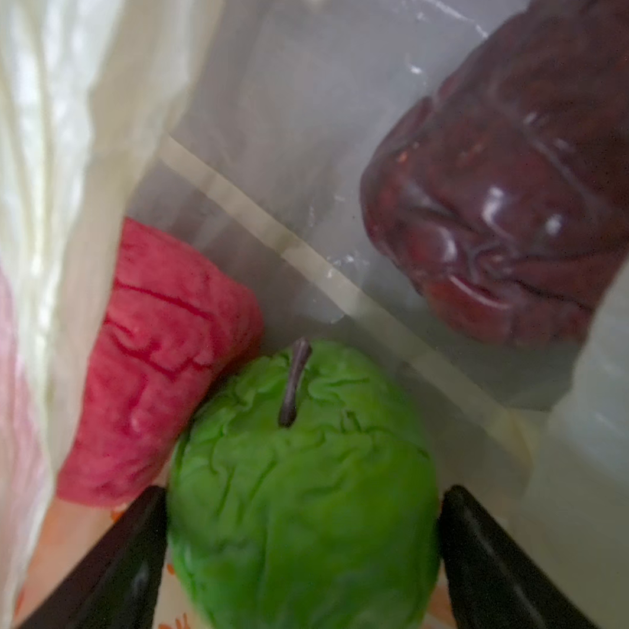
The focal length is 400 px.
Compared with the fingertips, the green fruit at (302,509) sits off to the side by 0.3 cm left.
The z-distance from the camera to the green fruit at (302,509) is 7.6 cm.
